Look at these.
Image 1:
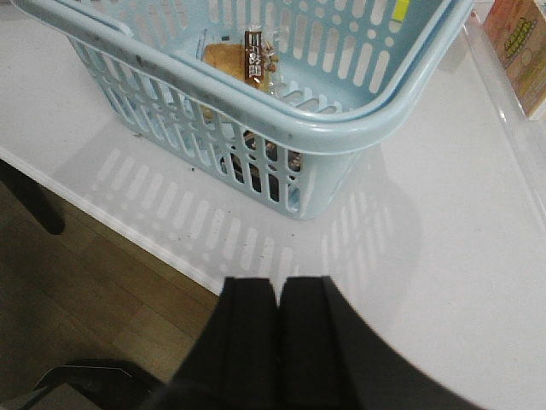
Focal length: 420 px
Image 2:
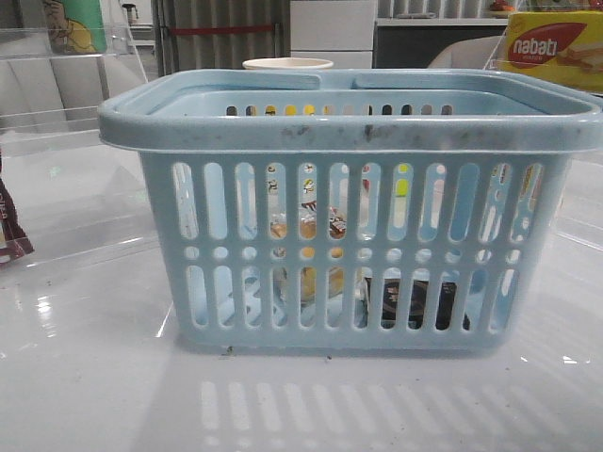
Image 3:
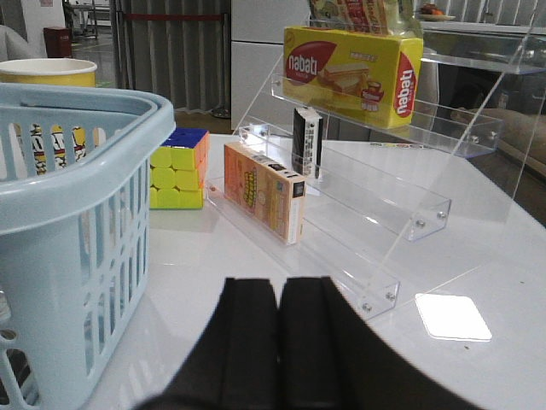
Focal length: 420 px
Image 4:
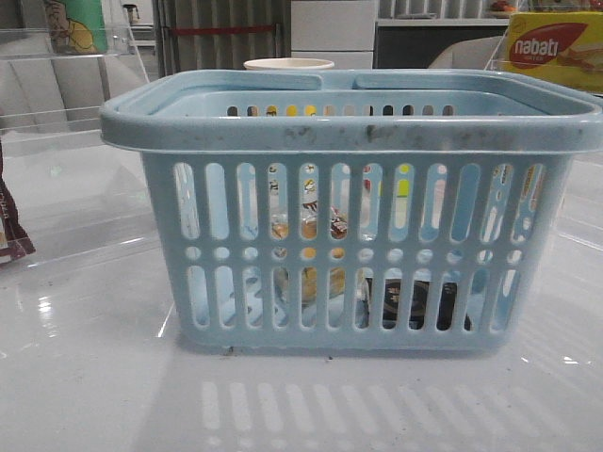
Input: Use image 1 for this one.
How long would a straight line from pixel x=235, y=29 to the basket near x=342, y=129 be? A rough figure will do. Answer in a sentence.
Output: I get 32 cm.
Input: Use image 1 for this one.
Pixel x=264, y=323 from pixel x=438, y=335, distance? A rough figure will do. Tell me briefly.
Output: Estimated: 32 cm.
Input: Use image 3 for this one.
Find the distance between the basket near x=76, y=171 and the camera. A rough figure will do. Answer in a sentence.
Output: It's 20 cm away.
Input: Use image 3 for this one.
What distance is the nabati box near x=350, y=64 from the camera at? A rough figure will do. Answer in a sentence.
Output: I'd estimate 47 cm.
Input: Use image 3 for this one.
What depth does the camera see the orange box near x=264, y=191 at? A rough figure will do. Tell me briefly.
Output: Roughly 51 cm from the viewpoint.
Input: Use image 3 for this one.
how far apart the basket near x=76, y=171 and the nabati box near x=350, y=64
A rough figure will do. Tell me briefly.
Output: Around 35 cm, point to point.
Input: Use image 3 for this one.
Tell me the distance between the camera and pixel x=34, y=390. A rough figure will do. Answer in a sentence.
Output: That's 26 cm.
